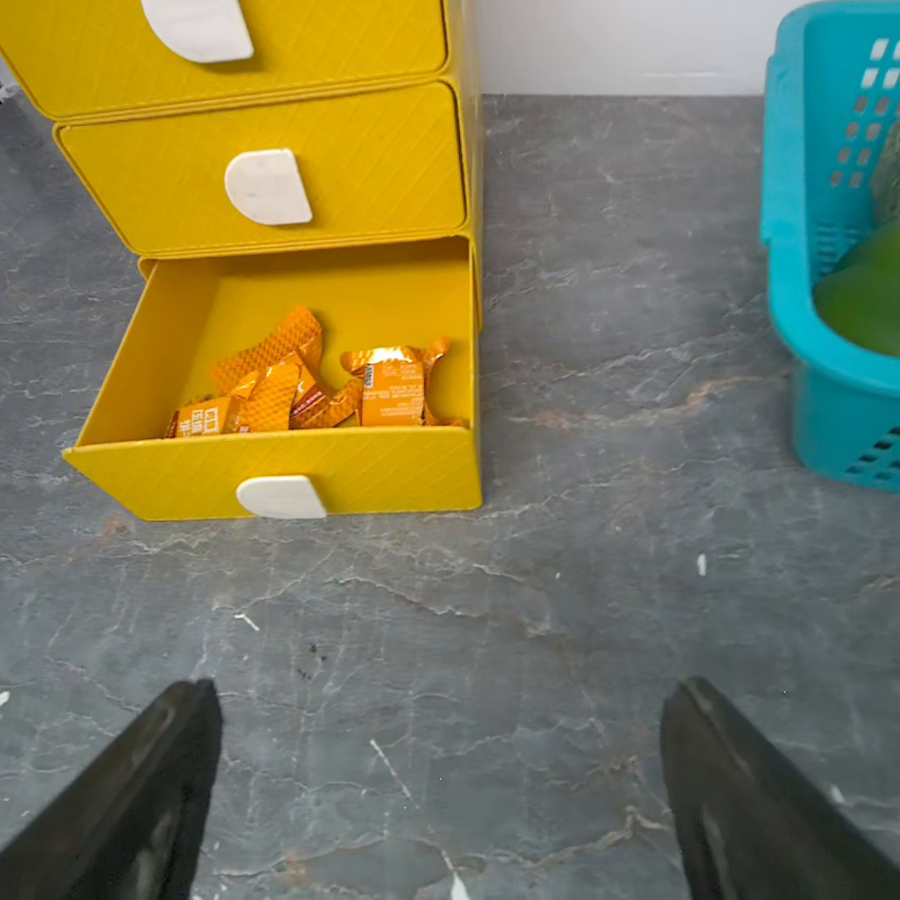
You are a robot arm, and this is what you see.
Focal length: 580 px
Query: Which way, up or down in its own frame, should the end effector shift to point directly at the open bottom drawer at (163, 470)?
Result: down
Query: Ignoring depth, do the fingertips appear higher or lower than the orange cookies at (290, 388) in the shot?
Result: lower
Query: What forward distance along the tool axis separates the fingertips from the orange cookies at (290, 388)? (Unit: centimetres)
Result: 21.6 centimetres
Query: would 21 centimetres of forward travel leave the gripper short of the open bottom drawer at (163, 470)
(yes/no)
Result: no
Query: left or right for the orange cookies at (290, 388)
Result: left
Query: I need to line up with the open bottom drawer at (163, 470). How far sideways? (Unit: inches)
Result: left by 5.0 inches
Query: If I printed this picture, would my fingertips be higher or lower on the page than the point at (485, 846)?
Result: higher
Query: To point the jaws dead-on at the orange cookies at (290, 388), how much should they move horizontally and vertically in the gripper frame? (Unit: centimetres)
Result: left by 8.3 centimetres, down by 5.9 centimetres
